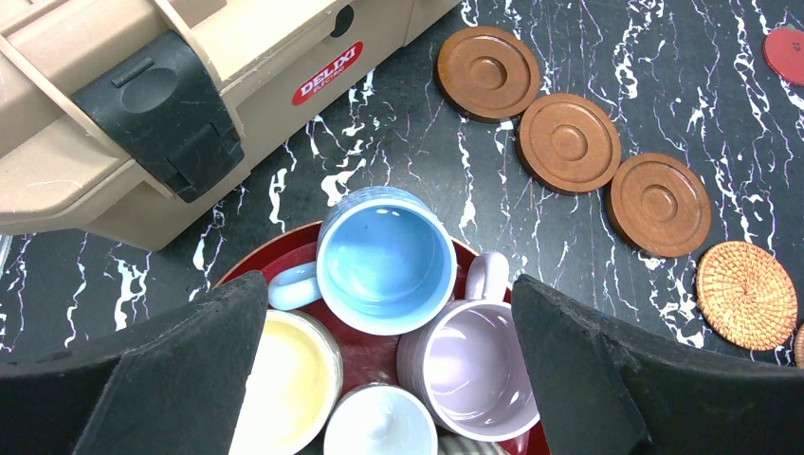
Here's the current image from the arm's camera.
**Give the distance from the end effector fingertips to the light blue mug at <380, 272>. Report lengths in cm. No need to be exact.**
around 18 cm

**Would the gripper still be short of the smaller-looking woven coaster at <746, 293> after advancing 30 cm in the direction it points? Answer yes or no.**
no

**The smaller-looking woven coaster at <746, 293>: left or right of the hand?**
right

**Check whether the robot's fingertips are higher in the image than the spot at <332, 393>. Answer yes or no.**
yes

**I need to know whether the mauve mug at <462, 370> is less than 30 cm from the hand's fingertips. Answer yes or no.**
yes

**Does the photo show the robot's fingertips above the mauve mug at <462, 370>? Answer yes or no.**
yes

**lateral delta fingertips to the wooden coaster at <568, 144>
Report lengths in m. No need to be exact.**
right: 0.18 m

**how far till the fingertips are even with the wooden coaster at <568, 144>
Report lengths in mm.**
around 252 mm

